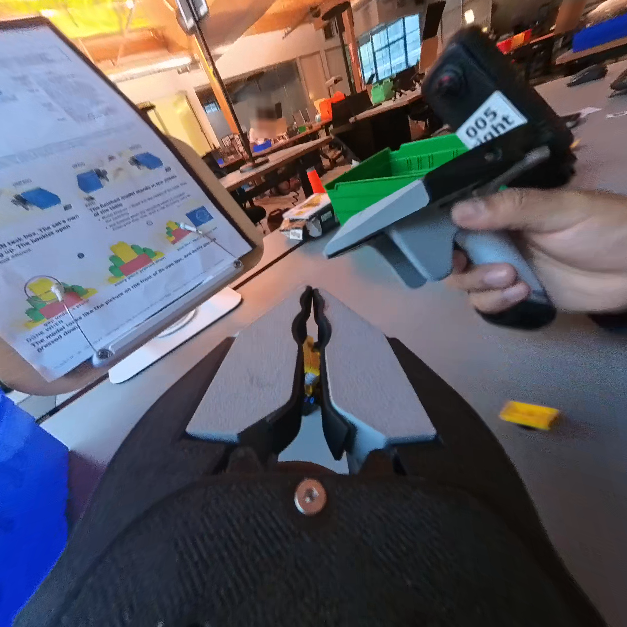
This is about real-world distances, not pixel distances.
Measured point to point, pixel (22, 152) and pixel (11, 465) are 13 inches apart.
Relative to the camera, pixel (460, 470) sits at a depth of 2 inches.
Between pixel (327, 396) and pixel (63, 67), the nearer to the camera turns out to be pixel (327, 396).
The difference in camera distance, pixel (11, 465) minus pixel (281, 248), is -15 inches.
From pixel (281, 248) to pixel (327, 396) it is 22 inches.
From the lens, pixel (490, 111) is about 7 inches away.
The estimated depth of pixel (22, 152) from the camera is 12 inches.
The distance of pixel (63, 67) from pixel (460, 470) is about 24 inches.
